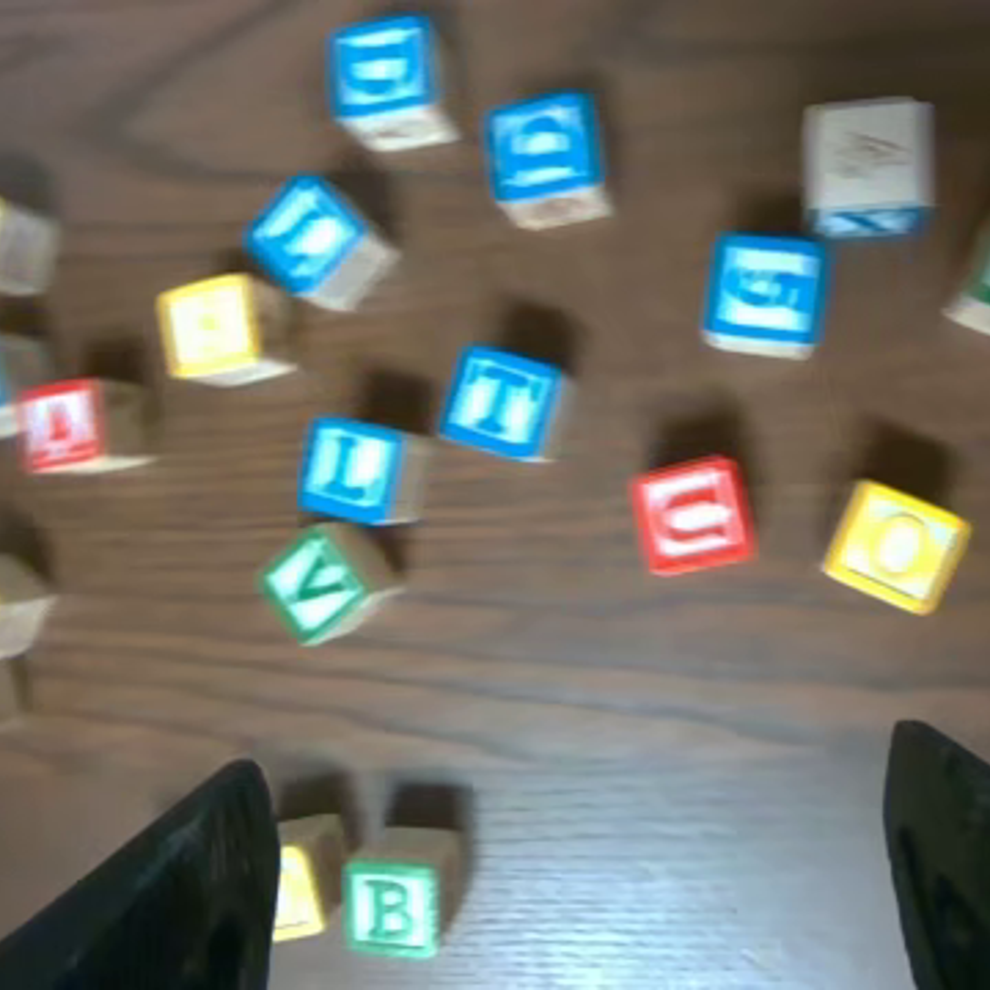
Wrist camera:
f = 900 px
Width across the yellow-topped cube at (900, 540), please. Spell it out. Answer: three centimetres
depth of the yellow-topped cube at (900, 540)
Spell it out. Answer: twenty-five centimetres
